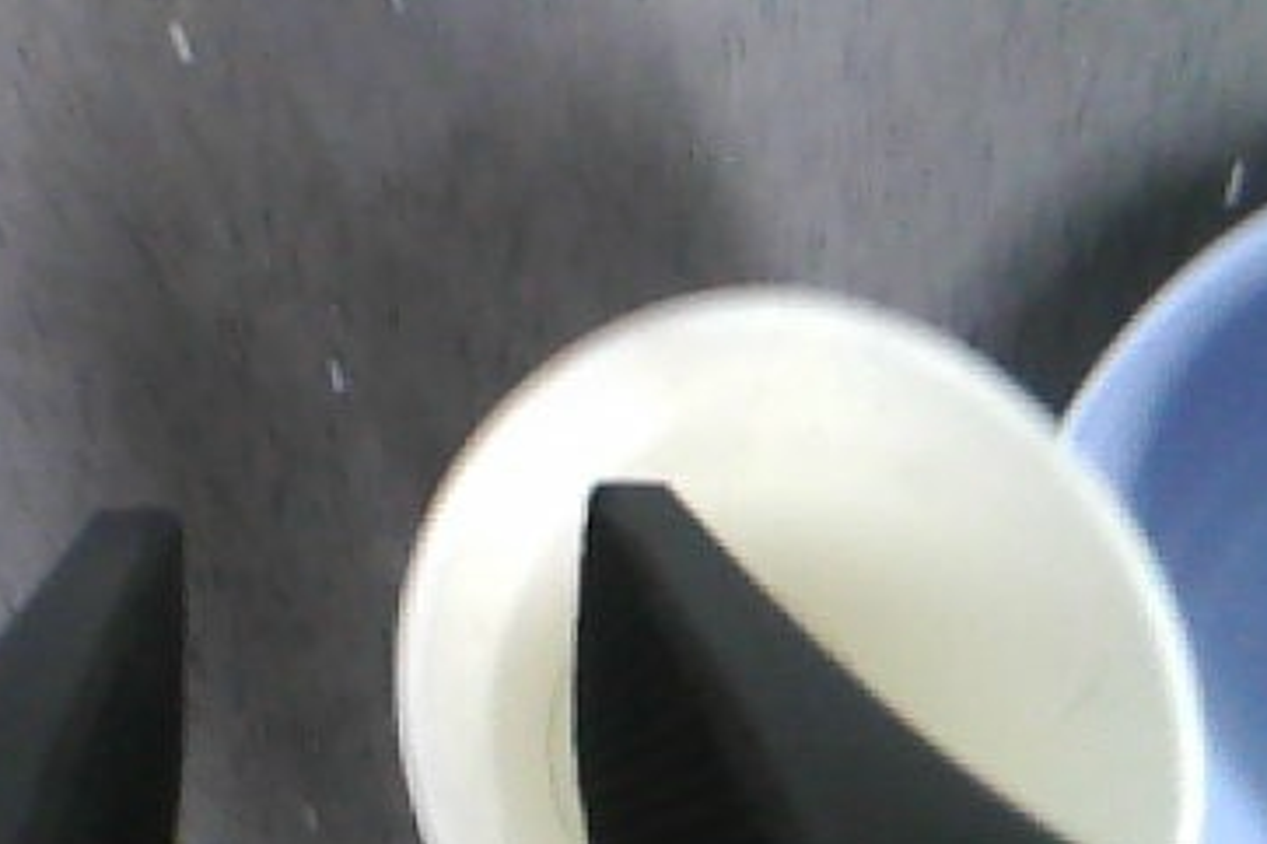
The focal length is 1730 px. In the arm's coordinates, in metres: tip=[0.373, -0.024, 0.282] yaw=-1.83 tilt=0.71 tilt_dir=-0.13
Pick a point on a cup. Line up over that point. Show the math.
Cup: pixel (887, 485)
Going straight down, the gripper lands at: (449, 671)
Offset right in the picture ≈ 0.055 m
Offset up in the picture ≈ 0.023 m
Picture right, in the arm's axes = (cos(yaw), sin(yaw)) = (cos(-1.83), sin(-1.83)) = (-0.256, -0.967)
Picture up, in the arm's axes = (-sin(yaw), cos(yaw)) = (0.967, -0.256)
Move = offset right * picture right + offset up * picture up = 0.055 * (-0.256, -0.967) + 0.023 * (0.967, -0.256) = (0.008, -0.059) m
New position = tip + move = (0.373, -0.024) + (0.008, -0.059) = (0.381, -0.083) m
Distance to move = sqrt(0.008^2 + (-0.059)^2) = 0.060 m
Already lined up (within 0.02 m)? 0.060 >= 0.02, so no
